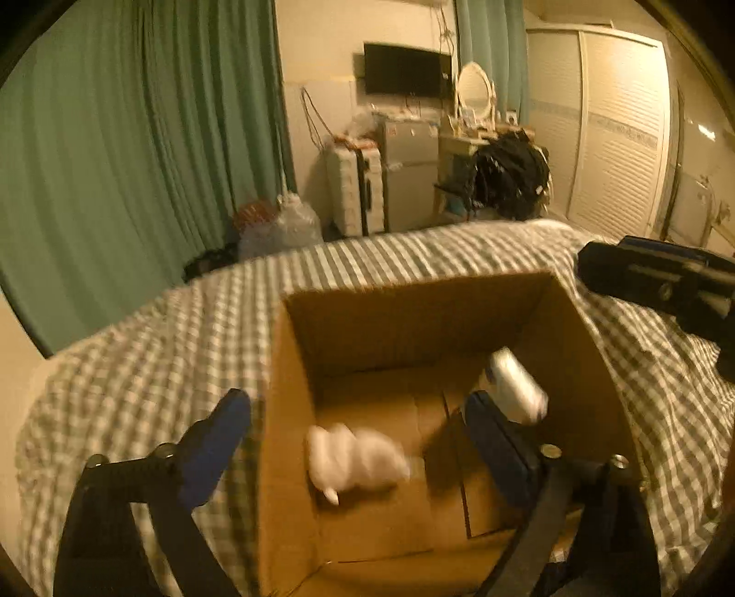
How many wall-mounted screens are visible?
Just one
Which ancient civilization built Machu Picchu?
The Inca
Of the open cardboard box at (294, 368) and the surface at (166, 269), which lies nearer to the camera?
the open cardboard box at (294, 368)
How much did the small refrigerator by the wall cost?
Can't tell from the photo
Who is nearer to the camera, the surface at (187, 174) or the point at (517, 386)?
the point at (517, 386)
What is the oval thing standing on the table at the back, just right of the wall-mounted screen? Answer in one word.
Mirror
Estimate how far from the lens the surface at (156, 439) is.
~172 mm
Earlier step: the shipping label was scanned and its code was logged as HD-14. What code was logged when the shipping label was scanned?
HD-14
